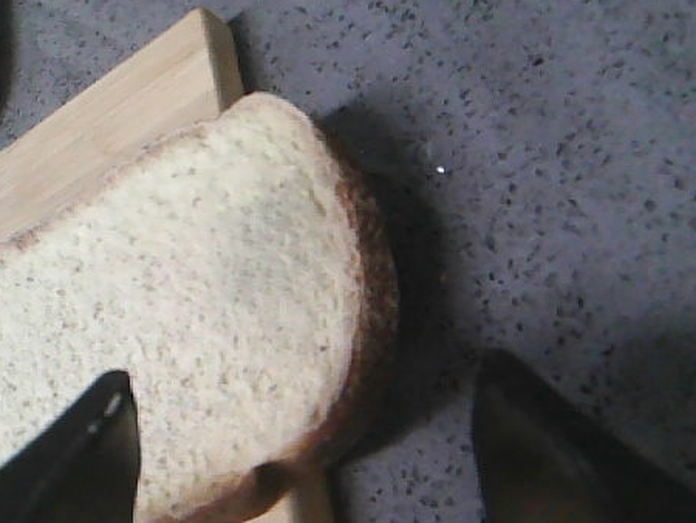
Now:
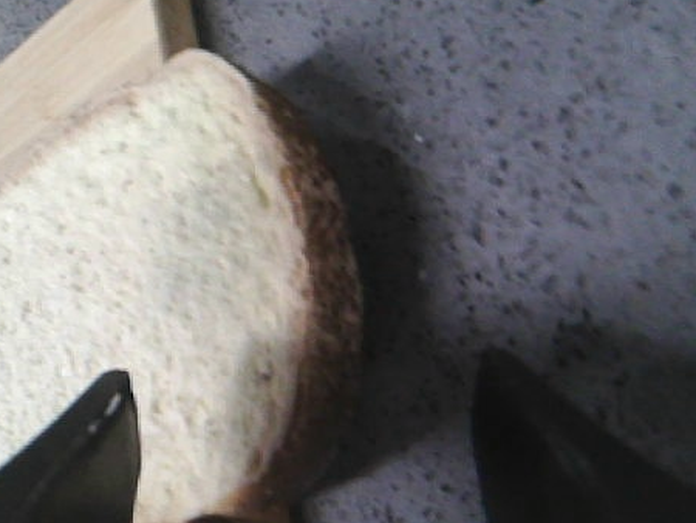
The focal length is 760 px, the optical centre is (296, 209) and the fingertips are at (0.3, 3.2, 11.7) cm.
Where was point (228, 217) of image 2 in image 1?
[289, 223]
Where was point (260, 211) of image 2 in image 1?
[318, 217]
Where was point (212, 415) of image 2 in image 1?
[275, 382]
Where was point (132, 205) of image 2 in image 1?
[201, 217]
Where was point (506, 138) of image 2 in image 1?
[514, 167]
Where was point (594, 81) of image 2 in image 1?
[585, 123]
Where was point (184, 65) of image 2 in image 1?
[250, 105]
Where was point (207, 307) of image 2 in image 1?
[270, 296]
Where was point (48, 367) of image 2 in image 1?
[120, 355]
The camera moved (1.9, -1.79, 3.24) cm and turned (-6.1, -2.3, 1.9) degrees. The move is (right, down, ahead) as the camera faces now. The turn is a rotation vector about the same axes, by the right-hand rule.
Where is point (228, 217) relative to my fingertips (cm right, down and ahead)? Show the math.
Match in image 1: (289, 223)
Lens distortion: small
With the camera's turn undone = (289, 223) rotated by (6.1, 2.3, -1.9) degrees = (319, 142)
Shift in x = 319 - 228 = 91 px
Pixels from centre = 319 - 296 = 23 px
Depth = (focal length * move right - pixels from centre * move ahead) / shift = (760 * 1.9 - 23 * 3.24) / 91 = (1444 - 74.52) / 91 = 1369.48 / 91 = 15.0 cm
Right of the camera = (x - centre x) * depth / focal length = (228 - 296) * 15.0 / 760 = -1.3 cm
Down from the camera = (y - centre y) * depth / focal length = (217 - 209) * 15.0 / 760 = 0.2 cm
From the fingertips = (right, down, depth) - fingertips = (-1.3, 0.2, 15.0) - (0.3, 3.2, 11.7) = (-1.6, -3.0, 3.3) cm
Between the fingers? no
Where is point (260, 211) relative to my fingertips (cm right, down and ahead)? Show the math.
Match in image 1: (318, 217)
Lens distortion: small
With the camera's turn undone = (318, 217) rotated by (6.1, 2.3, -1.9) degrees = (348, 135)
Shift in x = 348 - 260 = 88 px
Pixels from centre = 348 - 296 = 52 px
Depth = (focal length * move right - pixels from centre * move ahead) / shift = (760 * 1.9 - 52 * 3.24) / 88 = (1444 - 168.48) / 88 = 1275.52 / 88 = 14.5 cm
Right of the camera = (x - centre x) * depth / focal length = (260 - 296) * 14.5 / 760 = -0.7 cm
Down from the camera = (y - centre y) * depth / focal length = (211 - 209) * 14.5 / 760 = 0.0 cm
From the fingertips = (right, down, depth) - fingertips = (-0.7, 0.0, 14.5) - (0.3, 3.2, 11.7) = (-1.0, -3.2, 2.8) cm
Between the fingers? no
